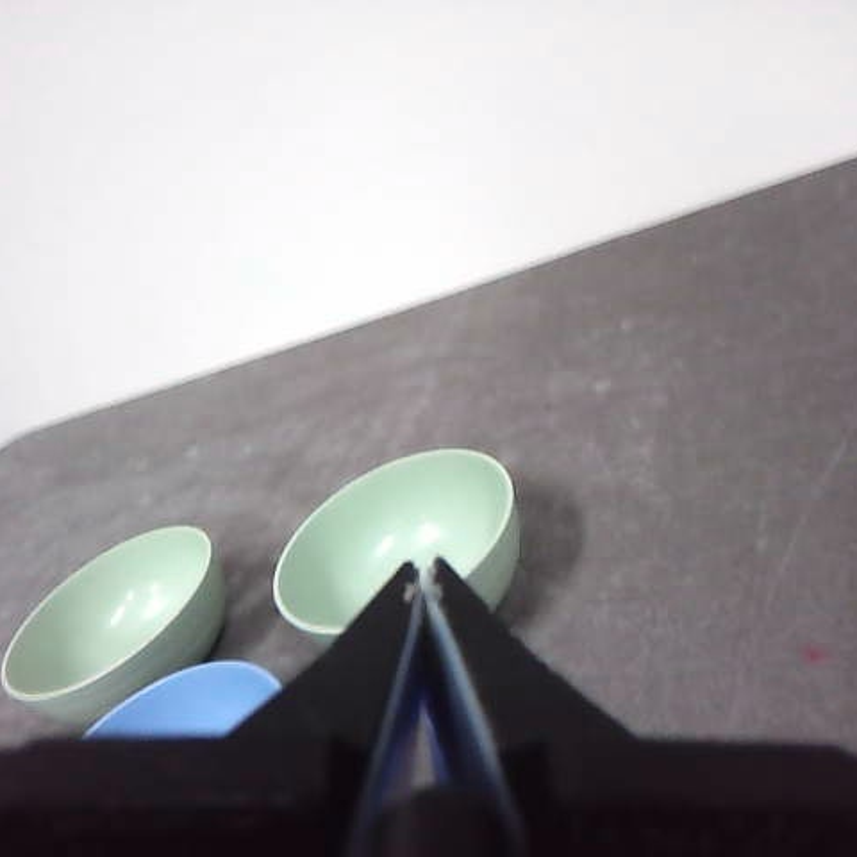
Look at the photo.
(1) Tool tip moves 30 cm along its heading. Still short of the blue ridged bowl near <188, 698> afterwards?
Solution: no
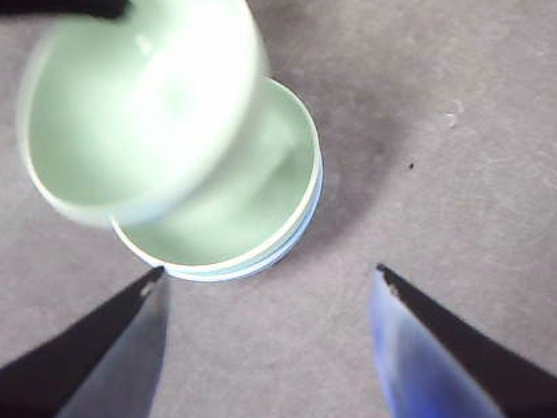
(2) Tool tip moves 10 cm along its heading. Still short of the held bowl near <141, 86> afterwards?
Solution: yes
